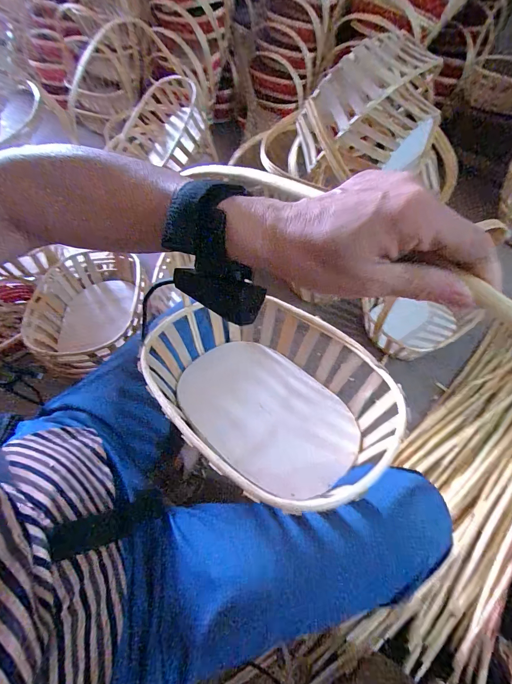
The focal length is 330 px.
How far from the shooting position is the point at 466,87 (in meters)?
1.458

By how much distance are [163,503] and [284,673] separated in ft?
1.625

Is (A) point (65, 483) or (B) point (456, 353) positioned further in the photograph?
(B) point (456, 353)

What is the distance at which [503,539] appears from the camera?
0.703m

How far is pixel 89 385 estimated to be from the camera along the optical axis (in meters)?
0.520

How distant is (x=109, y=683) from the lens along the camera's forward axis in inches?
12.21

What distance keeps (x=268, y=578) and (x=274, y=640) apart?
0.059 meters

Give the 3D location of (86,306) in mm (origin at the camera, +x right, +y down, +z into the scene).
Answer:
(-529, -110, 1013)

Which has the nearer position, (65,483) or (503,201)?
(65,483)

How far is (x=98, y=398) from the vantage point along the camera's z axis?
50.5cm

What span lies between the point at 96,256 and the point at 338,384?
876 mm

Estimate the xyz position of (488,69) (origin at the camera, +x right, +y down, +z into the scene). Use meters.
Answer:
(0.988, -1.159, 1.384)

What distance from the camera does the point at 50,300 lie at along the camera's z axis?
38.52 inches

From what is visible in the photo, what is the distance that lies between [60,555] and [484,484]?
2.909 feet

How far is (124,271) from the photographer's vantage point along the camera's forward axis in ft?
3.566

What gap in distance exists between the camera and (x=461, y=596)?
2.103 feet

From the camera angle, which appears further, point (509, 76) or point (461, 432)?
point (509, 76)

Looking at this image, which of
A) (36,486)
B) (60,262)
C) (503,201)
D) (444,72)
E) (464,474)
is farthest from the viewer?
(444,72)

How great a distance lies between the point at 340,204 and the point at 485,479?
89.3cm

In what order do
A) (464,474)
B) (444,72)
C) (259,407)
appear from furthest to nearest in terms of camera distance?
(444,72) → (464,474) → (259,407)

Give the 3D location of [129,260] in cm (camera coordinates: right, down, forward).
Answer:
(-40.5, -25.8, 103.7)

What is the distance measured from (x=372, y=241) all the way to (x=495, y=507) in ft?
2.850

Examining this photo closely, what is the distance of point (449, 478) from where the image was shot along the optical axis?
31.36 inches
